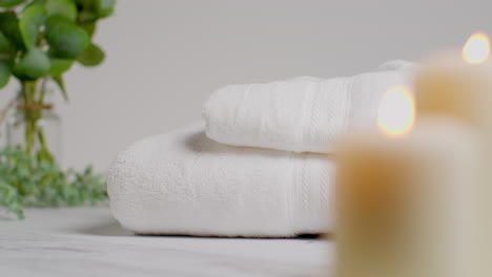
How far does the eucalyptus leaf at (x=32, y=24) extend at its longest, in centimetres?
About 4.7 cm
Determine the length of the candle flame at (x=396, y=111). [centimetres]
About 2.9 cm
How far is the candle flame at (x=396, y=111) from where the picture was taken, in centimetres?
About 54.0 cm
